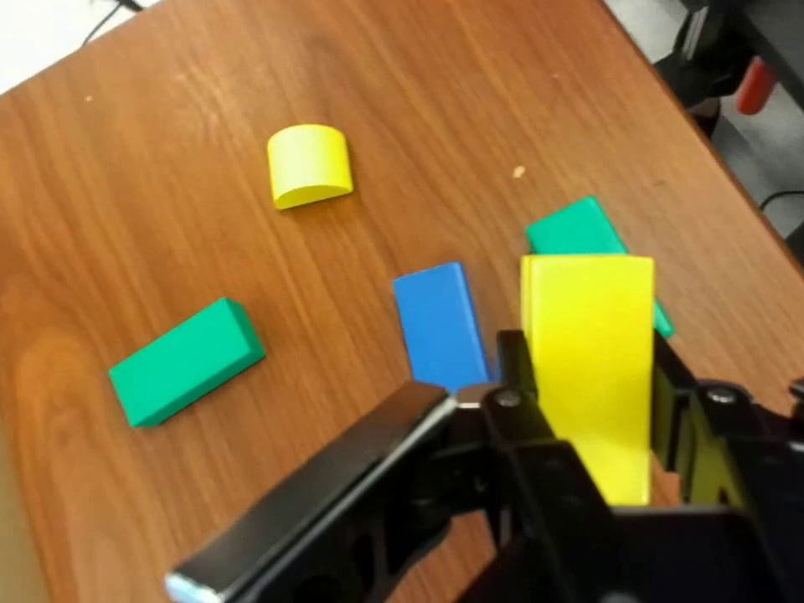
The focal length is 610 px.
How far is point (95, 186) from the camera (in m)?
0.31
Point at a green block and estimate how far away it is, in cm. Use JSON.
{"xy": [208, 348], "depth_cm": 25.6}
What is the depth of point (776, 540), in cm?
8.1
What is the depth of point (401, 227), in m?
0.28
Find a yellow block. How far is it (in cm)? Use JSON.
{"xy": [305, 147], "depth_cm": 27.2}
